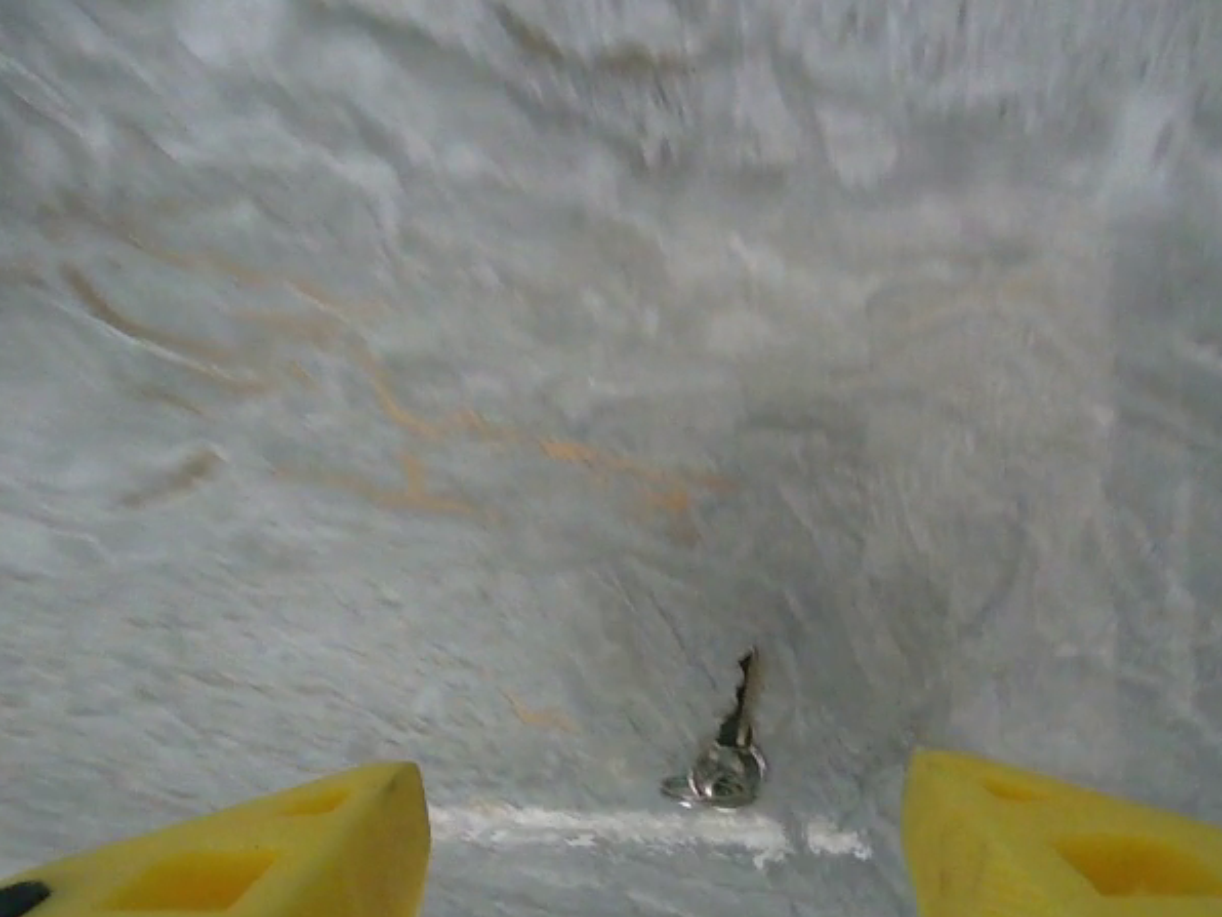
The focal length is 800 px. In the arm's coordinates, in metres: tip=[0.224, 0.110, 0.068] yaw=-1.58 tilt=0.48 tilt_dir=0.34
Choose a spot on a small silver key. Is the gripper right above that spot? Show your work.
Small silver key: at (726, 751)
Spot straight below the gripper: (715, 685)
Offset right in the image: about 0.001 m
Offset up in the image: about -0.013 m
Image right, in the arm's axes = (cos(yaw), sin(yaw)) = (cos(-1.58), sin(-1.58)) = (-0.009, -1.000)
Image up, in the arm's axes = (-sin(yaw), cos(yaw)) = (1.000, -0.009)
Move = offset right * image right + offset up * image up = 0.001 * (-0.009, -1.000) + (-0.013) * (1.000, -0.009) = (-0.013, -0.001) m
Target = tip + move = (0.224, 0.110) + (-0.013, -0.001) = (0.211, 0.109) m
Length of the move = sqrt((-0.013)^2 + (-0.001)^2) = 0.013 m
Lined up (within 0.02 m)? 0.013 < 0.02, so yes
